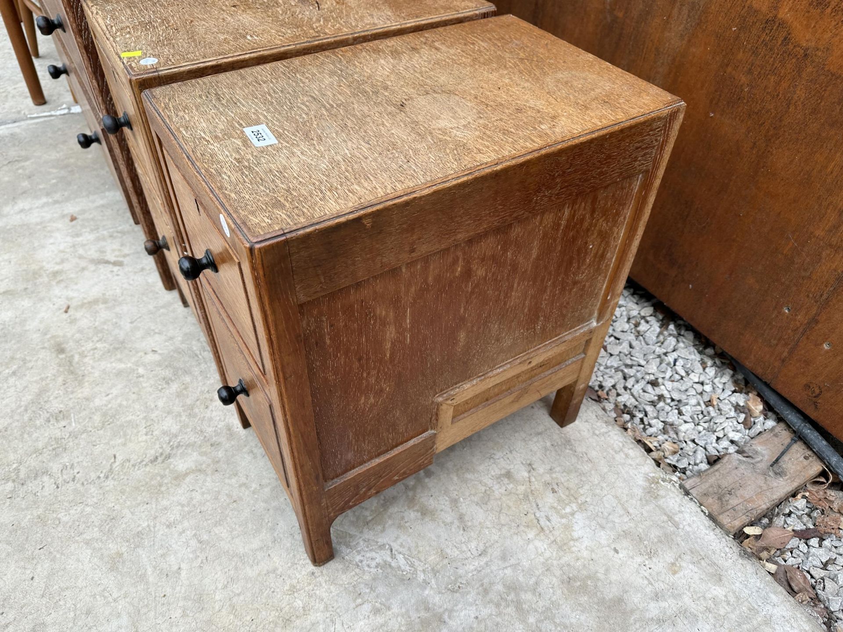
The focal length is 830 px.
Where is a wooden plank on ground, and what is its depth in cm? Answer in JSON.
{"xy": [753, 479], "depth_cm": 149.1}
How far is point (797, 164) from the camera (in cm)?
136.8
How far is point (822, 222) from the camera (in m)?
1.367
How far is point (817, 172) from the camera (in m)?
1.345
